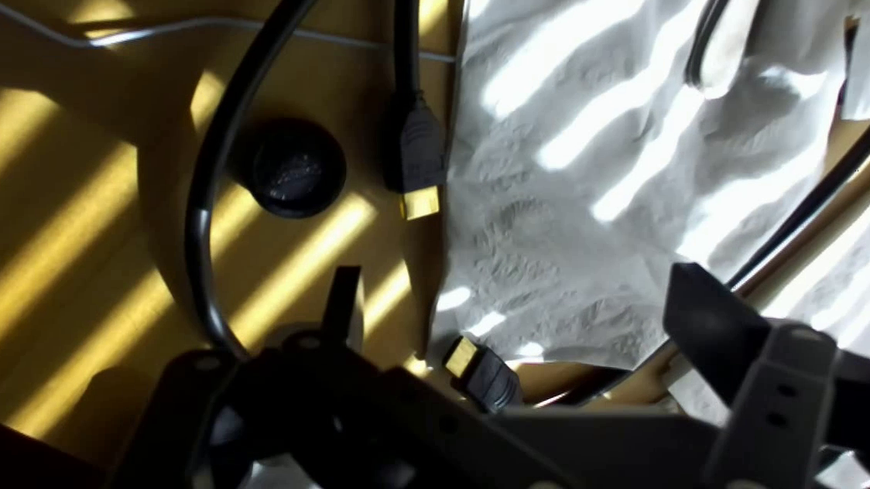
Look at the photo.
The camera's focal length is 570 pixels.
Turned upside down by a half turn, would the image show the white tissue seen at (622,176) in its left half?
Yes
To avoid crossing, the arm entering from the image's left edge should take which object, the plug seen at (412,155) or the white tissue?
The plug
